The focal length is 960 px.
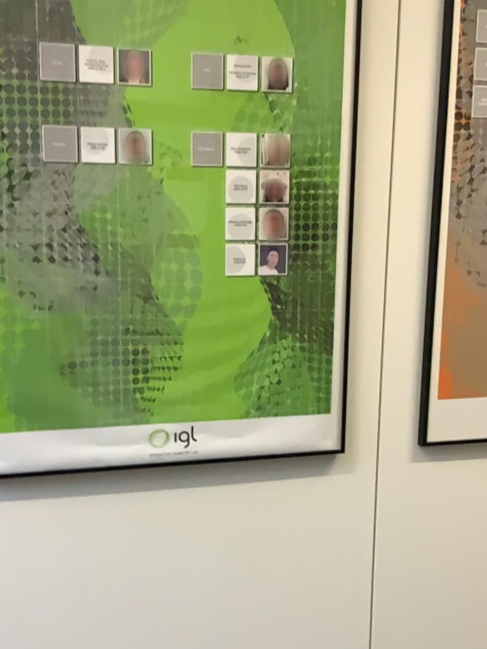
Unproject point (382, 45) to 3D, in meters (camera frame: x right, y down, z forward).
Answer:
(0.33, -0.67, 2.38)

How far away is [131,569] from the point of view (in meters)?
2.35

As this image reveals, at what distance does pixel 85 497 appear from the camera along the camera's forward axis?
2.29 meters

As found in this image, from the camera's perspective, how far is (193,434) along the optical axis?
7.65ft

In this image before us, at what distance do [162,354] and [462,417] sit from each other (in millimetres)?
857

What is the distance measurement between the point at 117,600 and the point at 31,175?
1.05 meters

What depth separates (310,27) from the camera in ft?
7.54

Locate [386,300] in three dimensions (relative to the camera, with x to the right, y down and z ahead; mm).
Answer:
(366, -60, 2475)

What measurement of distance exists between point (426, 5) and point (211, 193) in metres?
0.71

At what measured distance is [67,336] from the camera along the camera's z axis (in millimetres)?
2202

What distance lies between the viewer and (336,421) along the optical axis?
246 cm

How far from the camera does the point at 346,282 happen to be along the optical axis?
7.90 feet

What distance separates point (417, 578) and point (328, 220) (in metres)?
1.02

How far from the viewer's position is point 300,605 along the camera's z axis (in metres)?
2.51

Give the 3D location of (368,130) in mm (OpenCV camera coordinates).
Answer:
(307, -475, 2409)

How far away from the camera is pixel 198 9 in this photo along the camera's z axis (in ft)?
7.25
